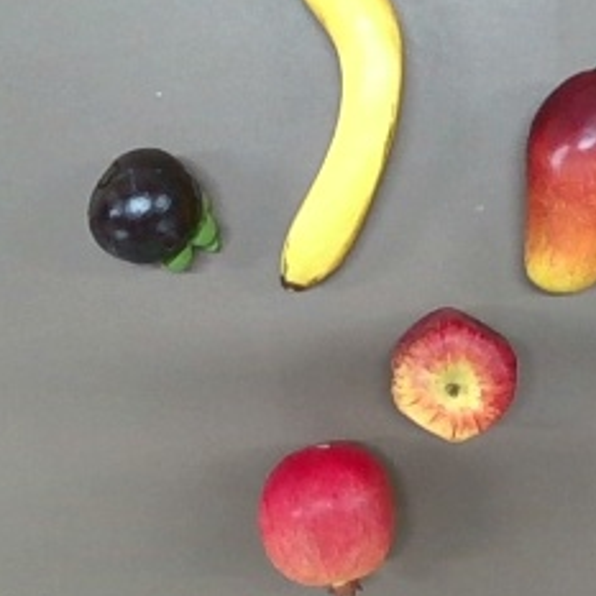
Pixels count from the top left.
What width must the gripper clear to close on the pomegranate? 7.6 cm
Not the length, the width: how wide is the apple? 6.6 cm
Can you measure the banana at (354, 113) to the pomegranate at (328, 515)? 21.6 cm
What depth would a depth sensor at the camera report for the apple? 52.2 cm
